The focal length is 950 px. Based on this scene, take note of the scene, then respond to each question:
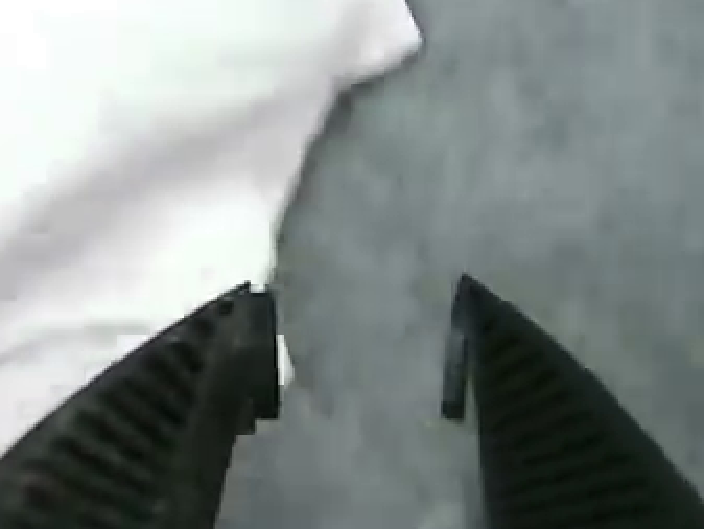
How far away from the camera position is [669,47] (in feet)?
0.632

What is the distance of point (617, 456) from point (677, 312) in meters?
0.111

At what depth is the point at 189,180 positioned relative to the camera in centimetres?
17.9

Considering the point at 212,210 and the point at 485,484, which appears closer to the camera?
the point at 485,484

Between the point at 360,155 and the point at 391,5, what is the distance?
30mm

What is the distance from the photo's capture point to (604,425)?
10.4cm

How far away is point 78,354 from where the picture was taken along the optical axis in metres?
0.179

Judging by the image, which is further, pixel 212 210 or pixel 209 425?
pixel 212 210

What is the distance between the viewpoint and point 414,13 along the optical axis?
0.600 ft

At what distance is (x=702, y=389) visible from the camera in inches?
8.10

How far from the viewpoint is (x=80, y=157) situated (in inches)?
6.67

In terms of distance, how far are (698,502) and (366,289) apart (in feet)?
0.337

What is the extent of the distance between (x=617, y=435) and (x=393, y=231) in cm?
9.3

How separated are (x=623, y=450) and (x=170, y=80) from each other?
10.7cm

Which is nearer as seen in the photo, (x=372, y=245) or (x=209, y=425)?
(x=209, y=425)

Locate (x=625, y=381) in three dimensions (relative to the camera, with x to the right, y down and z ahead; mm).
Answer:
(57, 24, 203)

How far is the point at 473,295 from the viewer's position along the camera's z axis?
13.1cm

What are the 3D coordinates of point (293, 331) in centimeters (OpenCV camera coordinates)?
(-1.2, 1.3, 19.0)

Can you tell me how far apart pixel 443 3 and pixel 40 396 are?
107 mm

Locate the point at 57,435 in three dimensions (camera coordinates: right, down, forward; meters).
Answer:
(-0.031, 0.018, 0.100)

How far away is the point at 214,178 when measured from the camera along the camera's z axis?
18.0 cm
